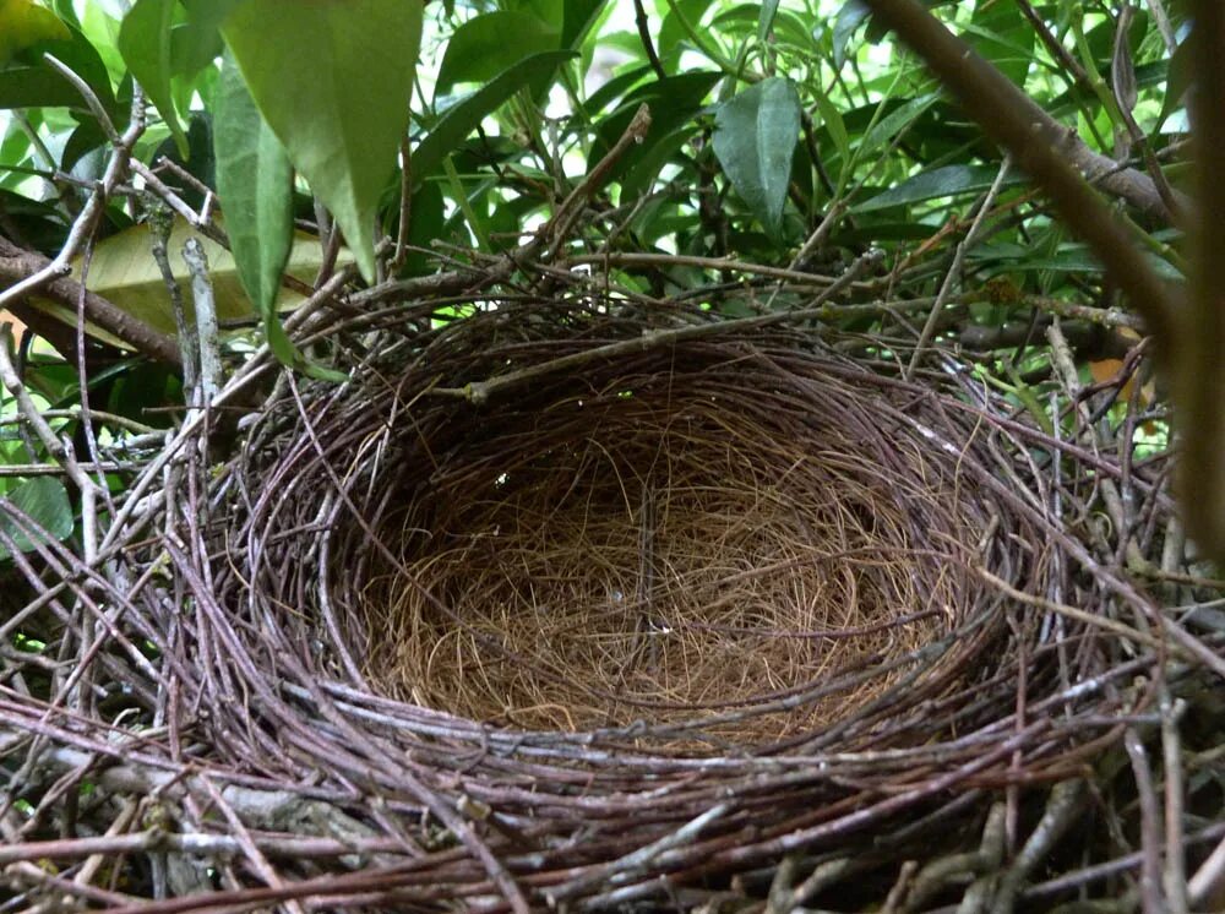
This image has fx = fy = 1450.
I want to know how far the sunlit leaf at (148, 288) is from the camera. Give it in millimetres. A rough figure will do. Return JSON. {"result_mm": 281}
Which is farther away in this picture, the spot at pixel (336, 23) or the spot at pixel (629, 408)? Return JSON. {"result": "spot at pixel (629, 408)"}
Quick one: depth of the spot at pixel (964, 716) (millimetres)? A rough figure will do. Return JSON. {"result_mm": 211}
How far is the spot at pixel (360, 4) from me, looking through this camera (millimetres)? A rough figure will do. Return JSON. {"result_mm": 175}
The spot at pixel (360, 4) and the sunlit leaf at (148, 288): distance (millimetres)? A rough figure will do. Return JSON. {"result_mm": 124}
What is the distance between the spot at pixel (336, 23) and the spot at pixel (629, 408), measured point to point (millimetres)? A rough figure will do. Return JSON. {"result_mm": 140}
